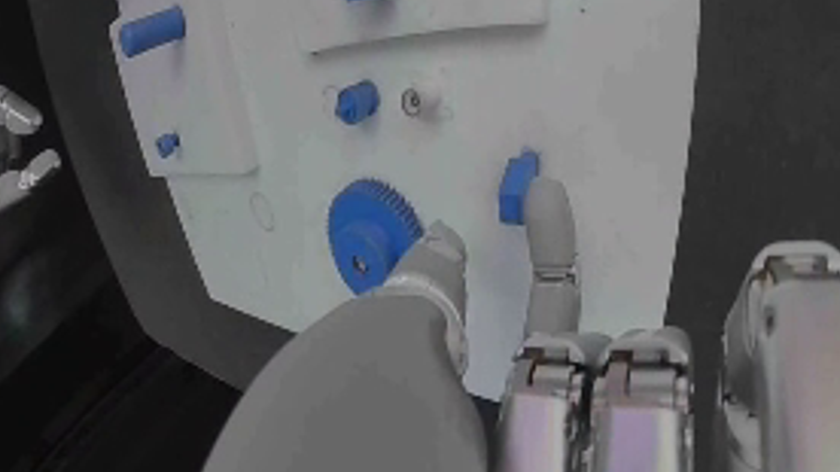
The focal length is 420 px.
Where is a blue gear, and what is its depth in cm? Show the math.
Pixel: (369, 223)
Edges: (335, 262), (400, 197)
Size in the image = √((400 - 335)² + (262 - 197)²) = 92 px
Actual size ≈ 4.7 cm
Distance = focal length · actual size / size in the image = 420 · 4.7 / 92 = 21.5 cm
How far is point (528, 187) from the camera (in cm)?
13.6
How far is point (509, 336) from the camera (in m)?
0.21
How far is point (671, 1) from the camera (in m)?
0.11
